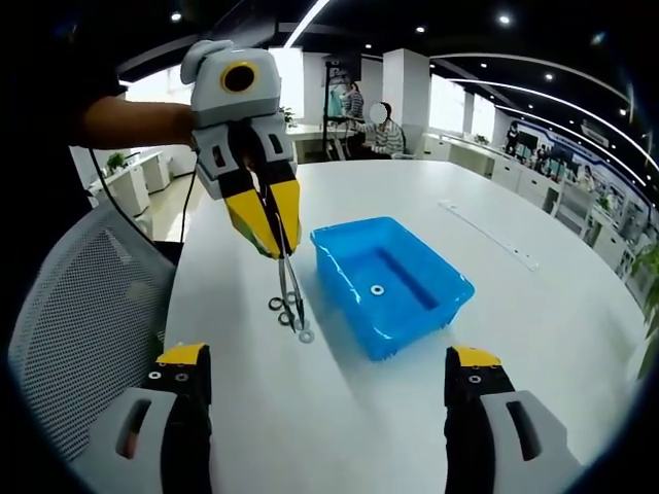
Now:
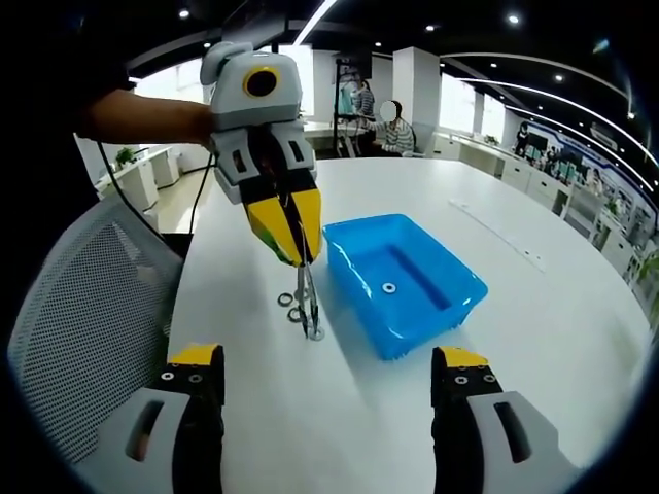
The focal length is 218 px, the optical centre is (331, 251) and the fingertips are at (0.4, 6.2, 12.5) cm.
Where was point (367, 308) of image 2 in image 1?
[355, 310]
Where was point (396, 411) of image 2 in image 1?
[388, 410]
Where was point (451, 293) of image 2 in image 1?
[439, 294]
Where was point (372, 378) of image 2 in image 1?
[362, 378]
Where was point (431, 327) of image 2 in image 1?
[419, 327]
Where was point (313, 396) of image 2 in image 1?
[304, 397]
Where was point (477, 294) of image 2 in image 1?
[464, 295]
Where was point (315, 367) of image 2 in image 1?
[305, 369]
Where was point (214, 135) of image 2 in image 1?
[195, 132]
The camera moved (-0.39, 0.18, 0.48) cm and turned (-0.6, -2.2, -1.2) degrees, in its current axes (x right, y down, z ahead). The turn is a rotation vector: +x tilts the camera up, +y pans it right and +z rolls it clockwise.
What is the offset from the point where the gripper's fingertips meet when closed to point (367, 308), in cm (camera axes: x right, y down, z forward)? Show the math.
In image 1: (355, 310)
Lens distortion: small
Without the rotation = (355, 310) rotated by (0.6, 2.2, 1.2) degrees = (362, 308)
Shift in x = 362 - 367 = -5 px, too small to triangulate
Depth ≈ 18.8 cm
Right of the camera ≈ 3.2 cm
Down from the camera ≈ 5.1 cm
From the fingertips = (right, down, depth) - fingertips = (3.2, 5.1, 18.8) - (0.4, 6.2, 12.5) = (2.8, -1.1, 6.3) cm
Would the fingertips close on that exact spot? no
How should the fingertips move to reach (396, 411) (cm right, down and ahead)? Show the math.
In image 1: (388, 410)
Lens distortion: too large to triangulate
Depth ≈ 13.7 cm
Right of the camera ≈ 5.4 cm
Down from the camera ≈ 13.0 cm
From the fingertips = (right, down, depth) - fingertips = (5.4, 13.0, 13.7) - (0.4, 6.2, 12.5) = (5.0, 6.8, 1.2) cm
Would the fingertips close on that exact spot? no
